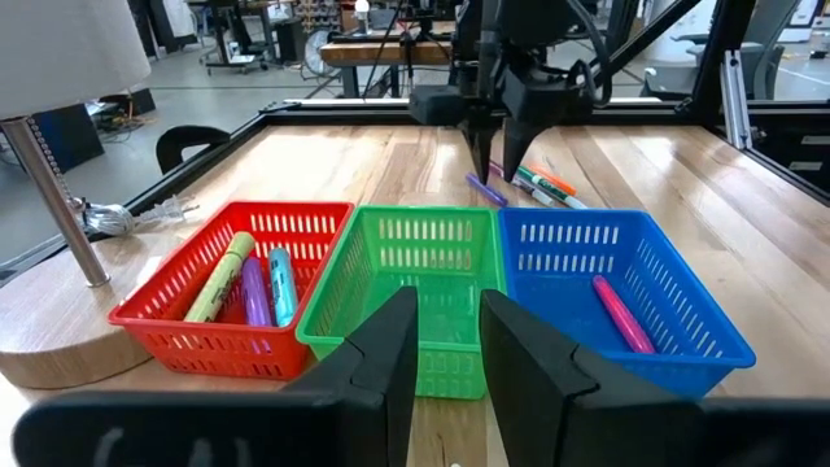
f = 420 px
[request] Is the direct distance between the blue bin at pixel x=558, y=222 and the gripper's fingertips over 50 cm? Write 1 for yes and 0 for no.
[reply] 0
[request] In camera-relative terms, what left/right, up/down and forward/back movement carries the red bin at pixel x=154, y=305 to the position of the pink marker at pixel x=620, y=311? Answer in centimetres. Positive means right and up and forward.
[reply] 31.7, -0.8, 2.1
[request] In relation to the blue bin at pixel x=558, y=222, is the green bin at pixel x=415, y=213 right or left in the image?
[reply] left
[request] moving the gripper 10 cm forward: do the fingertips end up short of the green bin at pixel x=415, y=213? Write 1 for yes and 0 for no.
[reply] 1
